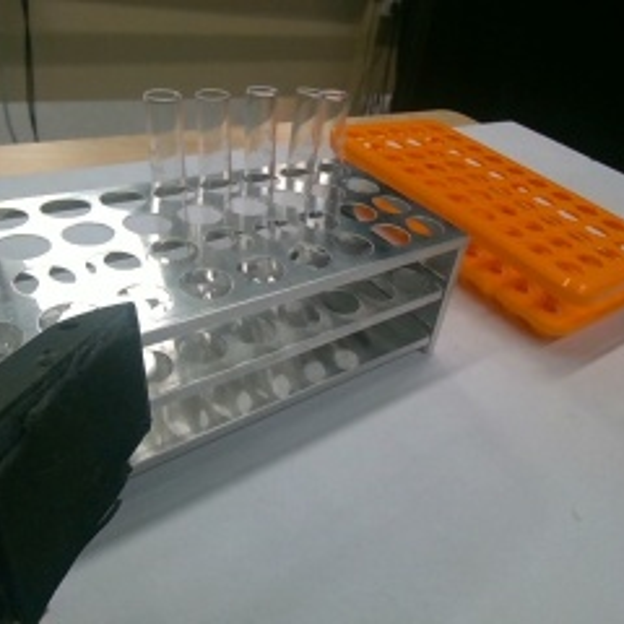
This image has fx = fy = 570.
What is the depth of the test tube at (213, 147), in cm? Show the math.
Physical size ≈ 4.4 cm
Endpoints: (213, 89), (213, 188)
Size in the image = 188 - 89 = 99 px
Distance = focal length * physical size / size in the image = 570 * 4.4 / 99 = 25.3 cm
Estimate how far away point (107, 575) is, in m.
0.19
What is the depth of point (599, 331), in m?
0.37
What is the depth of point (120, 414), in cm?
8.0
